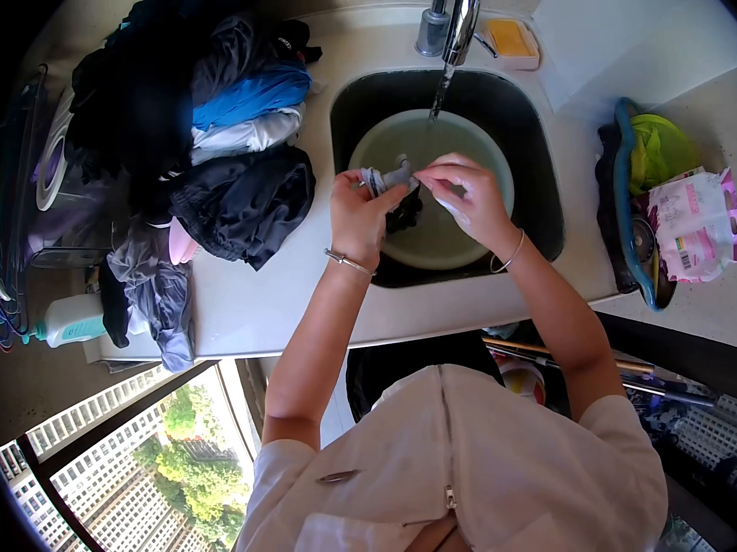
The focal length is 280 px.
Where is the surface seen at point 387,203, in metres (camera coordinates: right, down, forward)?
(0.019, -0.077, 0.291)

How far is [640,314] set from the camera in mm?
412

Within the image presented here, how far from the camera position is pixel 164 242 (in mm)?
386

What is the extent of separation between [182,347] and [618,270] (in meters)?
0.775

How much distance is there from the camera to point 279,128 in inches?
12.84

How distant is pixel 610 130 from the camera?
33.0 cm

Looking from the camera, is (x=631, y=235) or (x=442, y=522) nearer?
(x=442, y=522)

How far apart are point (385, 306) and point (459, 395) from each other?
175mm

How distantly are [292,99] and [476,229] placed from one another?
0.286m

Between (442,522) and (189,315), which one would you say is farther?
(189,315)

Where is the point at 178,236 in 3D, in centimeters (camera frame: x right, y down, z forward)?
(-29.5, -6.3, 36.4)

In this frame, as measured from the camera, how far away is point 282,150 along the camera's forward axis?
13.71 inches

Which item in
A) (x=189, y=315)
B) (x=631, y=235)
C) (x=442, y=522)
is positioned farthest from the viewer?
(x=189, y=315)

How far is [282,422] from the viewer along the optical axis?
287 millimetres

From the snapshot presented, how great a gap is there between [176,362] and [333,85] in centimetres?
55.2

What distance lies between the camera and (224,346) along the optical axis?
42.0 centimetres

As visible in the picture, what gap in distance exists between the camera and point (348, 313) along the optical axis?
0.292 metres

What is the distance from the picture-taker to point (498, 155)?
0.475m

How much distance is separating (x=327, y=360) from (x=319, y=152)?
30.0 cm

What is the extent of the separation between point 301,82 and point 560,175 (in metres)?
0.435

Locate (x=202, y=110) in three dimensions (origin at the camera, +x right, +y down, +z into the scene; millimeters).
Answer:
(-224, -219, 279)

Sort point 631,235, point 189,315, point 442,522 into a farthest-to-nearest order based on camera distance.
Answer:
point 189,315
point 631,235
point 442,522
